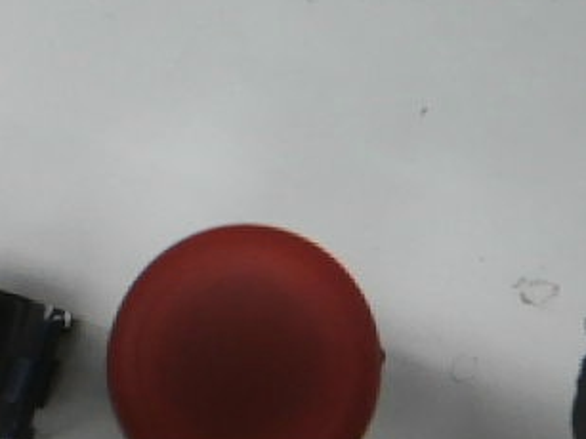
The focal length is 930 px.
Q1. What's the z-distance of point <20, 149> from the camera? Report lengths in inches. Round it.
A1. Around 8 inches

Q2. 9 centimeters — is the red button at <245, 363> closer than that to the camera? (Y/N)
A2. N

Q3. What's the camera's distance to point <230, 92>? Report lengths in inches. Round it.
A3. Around 9 inches

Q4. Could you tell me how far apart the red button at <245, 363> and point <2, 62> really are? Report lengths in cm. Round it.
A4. Around 12 centimeters

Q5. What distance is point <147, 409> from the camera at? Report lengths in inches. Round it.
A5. Around 5 inches

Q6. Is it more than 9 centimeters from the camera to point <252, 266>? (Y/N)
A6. Y

